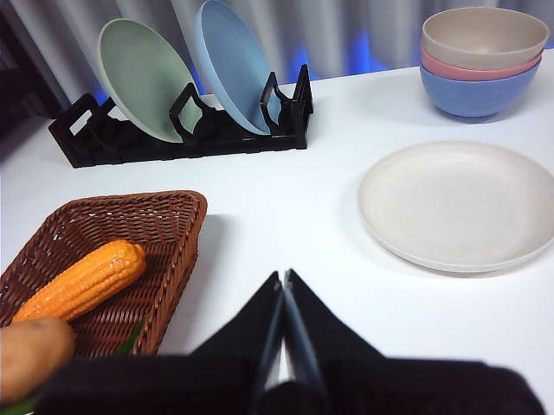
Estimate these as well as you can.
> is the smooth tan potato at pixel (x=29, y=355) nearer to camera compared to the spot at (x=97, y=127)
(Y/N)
Y.
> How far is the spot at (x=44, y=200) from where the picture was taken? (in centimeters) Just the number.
61.6
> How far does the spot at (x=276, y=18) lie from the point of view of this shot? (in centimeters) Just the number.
69.2
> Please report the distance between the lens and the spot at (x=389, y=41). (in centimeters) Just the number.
69.7
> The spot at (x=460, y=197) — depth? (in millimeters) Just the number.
436
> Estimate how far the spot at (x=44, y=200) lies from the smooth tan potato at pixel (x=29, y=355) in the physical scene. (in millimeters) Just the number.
378
